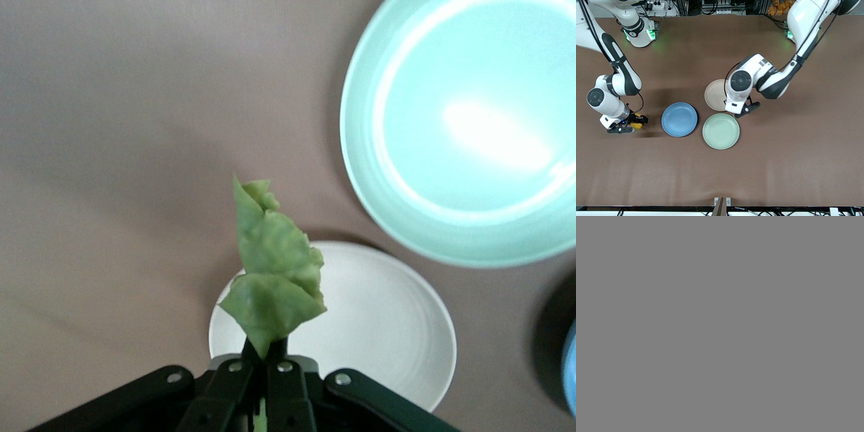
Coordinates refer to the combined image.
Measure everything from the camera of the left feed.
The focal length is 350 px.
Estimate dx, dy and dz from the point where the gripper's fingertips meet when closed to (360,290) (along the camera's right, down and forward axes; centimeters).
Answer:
(6.6, -0.6, 11.3)

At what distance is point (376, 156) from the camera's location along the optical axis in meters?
0.236

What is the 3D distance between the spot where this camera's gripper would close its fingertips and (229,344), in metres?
0.148

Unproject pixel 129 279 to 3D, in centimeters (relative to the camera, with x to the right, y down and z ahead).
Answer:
(-14.4, 5.3, 30.9)

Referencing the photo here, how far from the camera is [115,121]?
26.6cm

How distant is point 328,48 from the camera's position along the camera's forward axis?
0.233 metres

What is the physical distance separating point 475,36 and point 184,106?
0.199 meters

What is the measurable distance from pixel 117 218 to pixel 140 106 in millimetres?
96

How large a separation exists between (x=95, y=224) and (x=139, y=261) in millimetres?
48

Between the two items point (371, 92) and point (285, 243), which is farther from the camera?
point (371, 92)

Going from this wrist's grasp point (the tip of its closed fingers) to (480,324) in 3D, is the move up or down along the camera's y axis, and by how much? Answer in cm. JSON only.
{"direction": "down", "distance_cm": 2.2}

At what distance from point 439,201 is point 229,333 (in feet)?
0.648

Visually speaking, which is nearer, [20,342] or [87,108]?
[87,108]

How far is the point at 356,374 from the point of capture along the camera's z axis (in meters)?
0.112

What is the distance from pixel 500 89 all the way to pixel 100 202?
1.011ft

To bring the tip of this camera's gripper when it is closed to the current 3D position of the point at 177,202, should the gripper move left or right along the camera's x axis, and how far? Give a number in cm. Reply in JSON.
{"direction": "left", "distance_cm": 8.1}

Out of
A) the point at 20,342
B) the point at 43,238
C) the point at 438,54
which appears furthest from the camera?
the point at 20,342

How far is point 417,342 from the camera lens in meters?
0.282

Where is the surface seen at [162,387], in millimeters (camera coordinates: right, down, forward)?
(-39, 52, 107)

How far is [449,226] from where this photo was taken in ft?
0.815

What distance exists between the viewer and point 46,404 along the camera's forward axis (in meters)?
0.370

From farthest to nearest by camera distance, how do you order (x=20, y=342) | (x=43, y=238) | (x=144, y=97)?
(x=20, y=342)
(x=43, y=238)
(x=144, y=97)

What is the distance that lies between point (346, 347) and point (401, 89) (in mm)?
207

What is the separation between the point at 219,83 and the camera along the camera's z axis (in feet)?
0.814

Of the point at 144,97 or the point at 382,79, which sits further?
the point at 144,97

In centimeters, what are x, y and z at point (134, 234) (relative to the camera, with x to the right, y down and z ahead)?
(-13.2, 1.2, 29.4)

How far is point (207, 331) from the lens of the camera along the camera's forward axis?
316 mm
